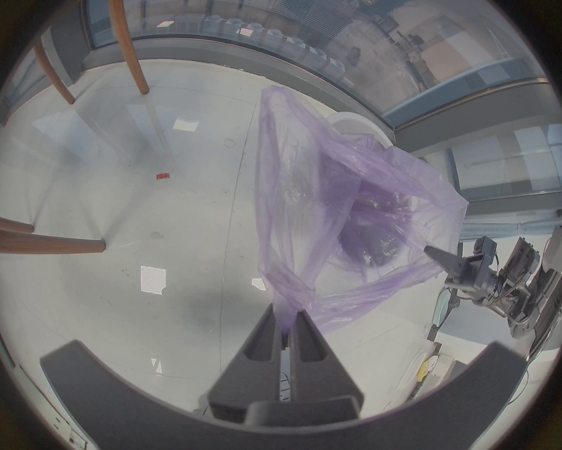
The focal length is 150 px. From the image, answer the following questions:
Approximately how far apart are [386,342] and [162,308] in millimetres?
1004

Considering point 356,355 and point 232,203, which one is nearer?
point 232,203

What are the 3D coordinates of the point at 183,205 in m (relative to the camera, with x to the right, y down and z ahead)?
(-0.215, -0.045, 0.296)

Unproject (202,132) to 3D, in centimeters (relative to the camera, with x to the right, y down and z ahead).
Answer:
(-19.4, -22.9, 30.9)

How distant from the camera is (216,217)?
12.71 inches

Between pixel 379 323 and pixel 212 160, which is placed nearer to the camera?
pixel 212 160

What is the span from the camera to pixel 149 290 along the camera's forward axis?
0.254m

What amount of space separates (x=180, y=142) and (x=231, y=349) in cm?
53.0

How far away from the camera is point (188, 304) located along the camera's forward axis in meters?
0.287

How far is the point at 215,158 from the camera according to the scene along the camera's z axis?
1.058 ft

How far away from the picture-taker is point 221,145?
328 mm

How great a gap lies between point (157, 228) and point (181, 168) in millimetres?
145

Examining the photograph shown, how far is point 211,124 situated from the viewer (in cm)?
31.7

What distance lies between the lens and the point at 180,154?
0.292 metres

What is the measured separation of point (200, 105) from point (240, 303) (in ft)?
1.706

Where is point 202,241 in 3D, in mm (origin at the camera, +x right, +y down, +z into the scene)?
(-174, 35, 309)

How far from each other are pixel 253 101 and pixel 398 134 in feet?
2.167

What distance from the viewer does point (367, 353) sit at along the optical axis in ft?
1.726

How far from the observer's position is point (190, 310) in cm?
28.8

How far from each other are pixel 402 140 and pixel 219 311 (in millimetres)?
942

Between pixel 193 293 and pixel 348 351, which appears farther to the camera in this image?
pixel 348 351
